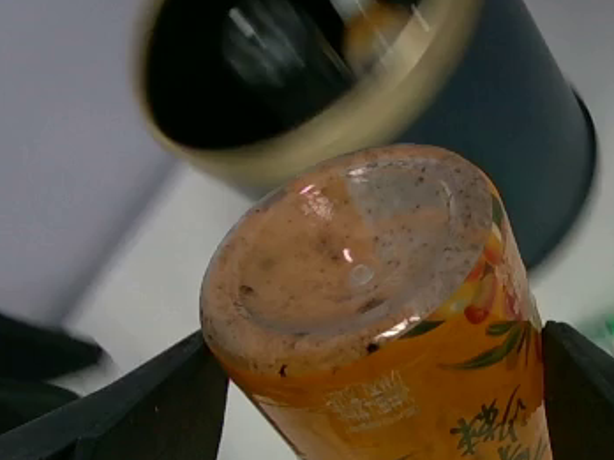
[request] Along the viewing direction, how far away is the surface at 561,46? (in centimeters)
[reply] ~56 cm
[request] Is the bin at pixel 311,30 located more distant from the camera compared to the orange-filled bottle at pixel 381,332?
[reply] yes
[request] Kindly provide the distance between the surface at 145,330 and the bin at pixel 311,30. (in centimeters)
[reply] ~40 cm
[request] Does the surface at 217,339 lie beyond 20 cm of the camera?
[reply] no
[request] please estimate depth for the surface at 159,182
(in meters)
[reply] ~0.81 m
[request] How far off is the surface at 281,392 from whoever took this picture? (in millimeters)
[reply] ~116 mm
